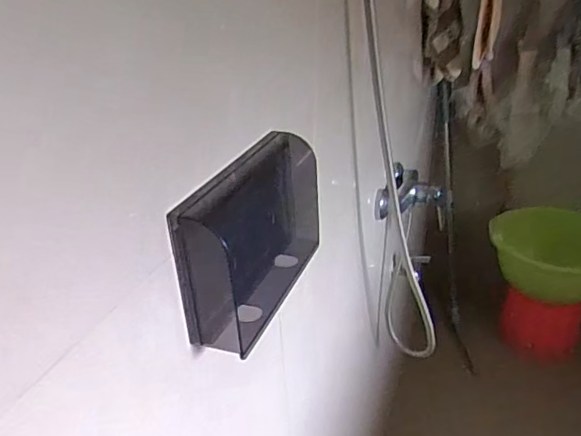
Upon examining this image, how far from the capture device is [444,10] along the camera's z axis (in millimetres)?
1265

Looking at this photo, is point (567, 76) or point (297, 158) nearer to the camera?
point (297, 158)

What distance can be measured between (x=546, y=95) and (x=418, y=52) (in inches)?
20.19

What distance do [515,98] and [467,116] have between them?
0.525ft

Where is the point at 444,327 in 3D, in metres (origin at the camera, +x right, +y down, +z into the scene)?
(0.571, 0.406, 1.945)

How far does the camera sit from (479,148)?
1.781 meters

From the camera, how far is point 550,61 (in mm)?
1592

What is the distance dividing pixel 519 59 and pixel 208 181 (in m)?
1.502

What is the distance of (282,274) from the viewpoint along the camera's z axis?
51.2cm

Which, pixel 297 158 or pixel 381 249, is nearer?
pixel 297 158

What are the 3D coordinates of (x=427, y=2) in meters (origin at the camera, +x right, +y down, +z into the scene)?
(0.334, -0.524, 1.280)

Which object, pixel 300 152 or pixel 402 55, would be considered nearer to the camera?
pixel 300 152

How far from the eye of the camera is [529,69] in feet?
5.312

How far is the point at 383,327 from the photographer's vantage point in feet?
3.958

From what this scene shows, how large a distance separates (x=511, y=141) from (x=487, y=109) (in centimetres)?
13.2

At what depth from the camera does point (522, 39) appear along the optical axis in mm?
1612

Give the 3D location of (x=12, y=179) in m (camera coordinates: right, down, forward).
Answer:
(-1.143, -0.159, 2.164)

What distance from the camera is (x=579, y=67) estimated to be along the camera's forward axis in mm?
1537

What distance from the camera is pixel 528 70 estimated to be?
1620 mm

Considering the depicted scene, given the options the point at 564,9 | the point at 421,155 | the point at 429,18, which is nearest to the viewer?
the point at 429,18

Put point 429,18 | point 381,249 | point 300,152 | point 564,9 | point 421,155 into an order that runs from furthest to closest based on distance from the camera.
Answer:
1. point 421,155
2. point 564,9
3. point 429,18
4. point 381,249
5. point 300,152

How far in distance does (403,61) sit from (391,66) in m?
0.045

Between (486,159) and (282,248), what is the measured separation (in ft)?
4.687
